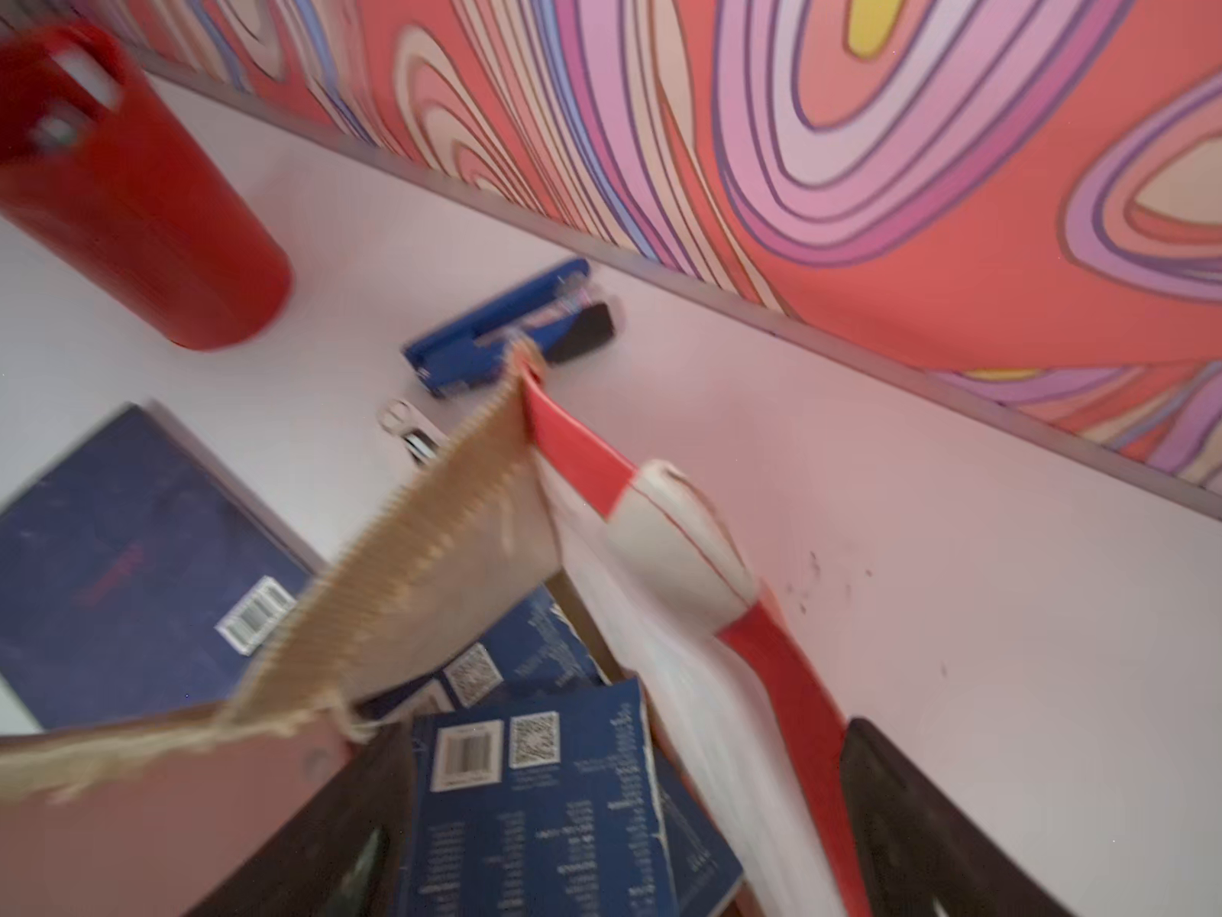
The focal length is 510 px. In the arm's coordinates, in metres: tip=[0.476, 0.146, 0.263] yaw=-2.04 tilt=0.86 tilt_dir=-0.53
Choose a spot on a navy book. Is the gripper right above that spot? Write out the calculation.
Navy book: pixel (536, 823)
Spot straight below the gripper: (604, 710)
Gap right in the picture ~ -0.032 m
Gap up in the picture ~ -0.047 m
Picture right, in the arm's axes = (cos(yaw), sin(yaw)) = (cos(-2.04), sin(-2.04)) = (-0.452, -0.892)
Picture up, in the arm's axes = (-sin(yaw), cos(yaw)) = (0.892, -0.452)
Move = gap right * picture right + gap up * picture up = -0.032 * (-0.452, -0.892) + (-0.047) * (0.892, -0.452) = (-0.027, 0.050) m
Goal = tip + move = (0.476, 0.146) + (-0.027, 0.050) = (0.449, 0.196) m
Length of the move = sqrt((-0.027)**2 + 0.050**2) = 0.057 m
Lined up (within 0.02 m)? 0.057 >= 0.02, so no
